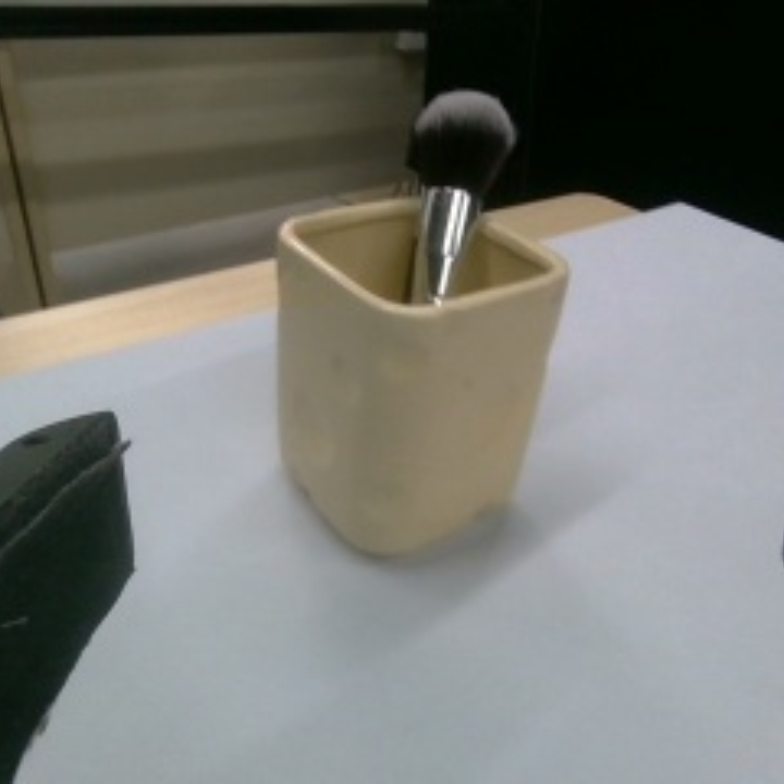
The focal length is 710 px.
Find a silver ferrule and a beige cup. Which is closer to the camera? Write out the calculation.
Silver ferrule: pixel (449, 207), depth ≈ 26.1 cm
Beige cup: pixel (413, 380), depth ≈ 21.6 cm
Depths: 21.6 < 26.1
Answer: beige cup
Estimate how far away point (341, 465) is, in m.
0.248
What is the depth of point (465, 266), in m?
0.280
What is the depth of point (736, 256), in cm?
55.2
